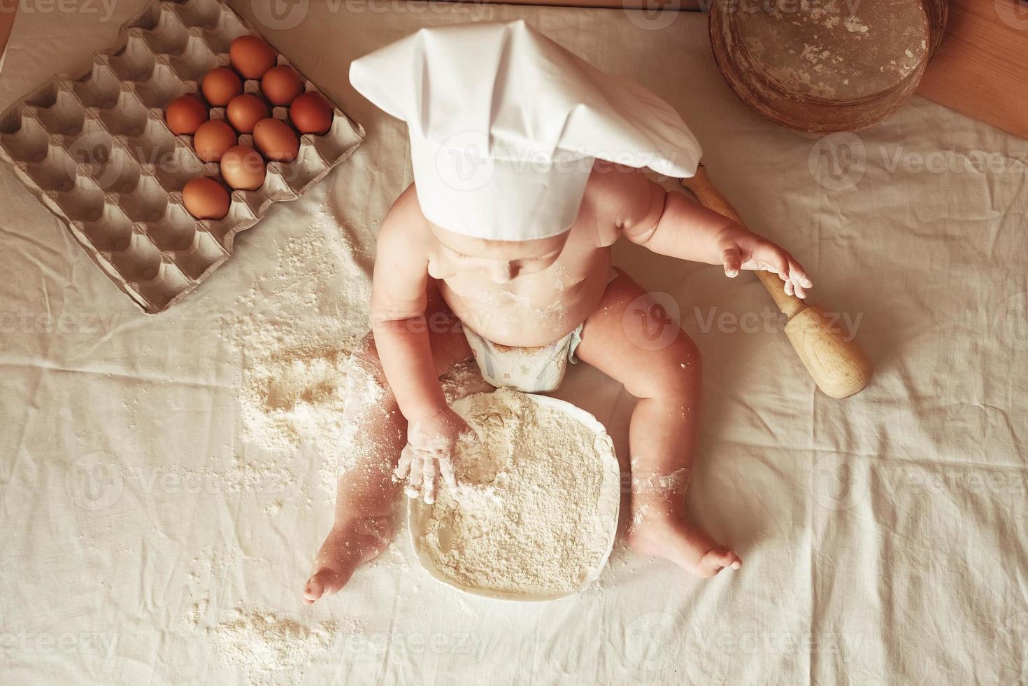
Q: When you look at this picture and think about how far things are from the camera, which would you say is nearer, the wooden rolling pin at <803, 319> or the white chef hat at <513, 125>?
A: white chef hat
Q: Compute the depth of the white bowl at <603, 504> in camera coordinates. In m, please. Leave out the unit.
A: 1.053
Q: How far does the camera sit from the spot at <280, 456>? In m, please. Leave out the unit.
A: 1.121
Q: Tell me how far it is between the wooden rolling pin at <803, 319> and the white chef hat at <513, 125>. In m, please. Leave out the unit.
A: 0.487
Q: Would the spot at <922, 282> be more than 3 m from the camera in this shot? Yes or no?
A: No
